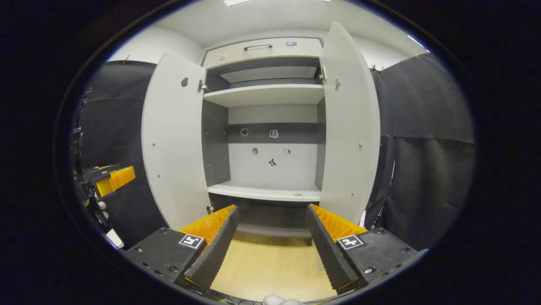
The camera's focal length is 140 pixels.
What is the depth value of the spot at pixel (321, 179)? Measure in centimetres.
Depth: 59.9 cm.
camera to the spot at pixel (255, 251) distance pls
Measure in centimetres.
The spot at pixel (255, 251) sits about 56.3 cm away.
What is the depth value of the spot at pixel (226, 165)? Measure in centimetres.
Somewhere near 78.3 cm.
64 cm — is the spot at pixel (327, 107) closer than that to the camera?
yep
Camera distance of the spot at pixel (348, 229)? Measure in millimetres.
About 84 mm.
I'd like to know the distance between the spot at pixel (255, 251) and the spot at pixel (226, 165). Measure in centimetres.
My estimate is 59.5 cm.
